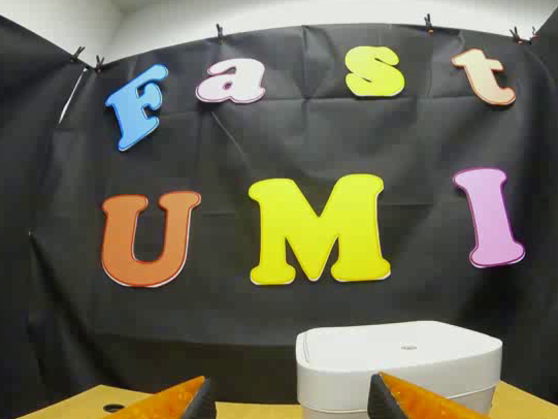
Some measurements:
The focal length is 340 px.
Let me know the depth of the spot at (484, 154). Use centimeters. approx. 76.3 cm
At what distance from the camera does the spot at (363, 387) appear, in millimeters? approx. 201 mm
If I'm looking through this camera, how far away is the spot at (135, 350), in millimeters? approx. 699 mm
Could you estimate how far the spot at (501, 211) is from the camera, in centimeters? approx. 69.0 cm
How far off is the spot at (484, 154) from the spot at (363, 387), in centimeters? approx. 81.7 cm
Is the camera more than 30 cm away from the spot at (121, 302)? yes
